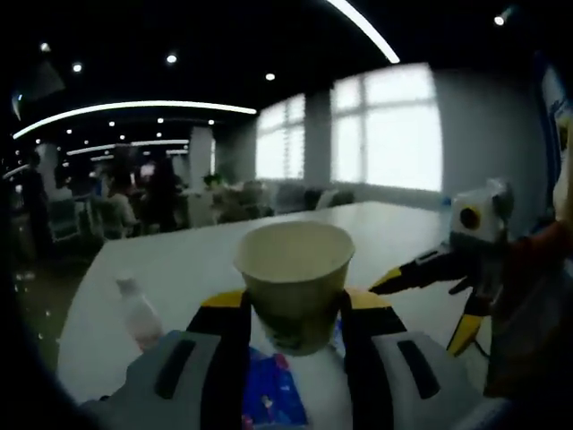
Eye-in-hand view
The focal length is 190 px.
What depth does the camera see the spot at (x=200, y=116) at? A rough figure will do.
4.3m
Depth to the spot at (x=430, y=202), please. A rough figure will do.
1.9m
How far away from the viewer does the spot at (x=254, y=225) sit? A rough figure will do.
1.0m
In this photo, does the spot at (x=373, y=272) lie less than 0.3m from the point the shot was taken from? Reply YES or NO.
NO
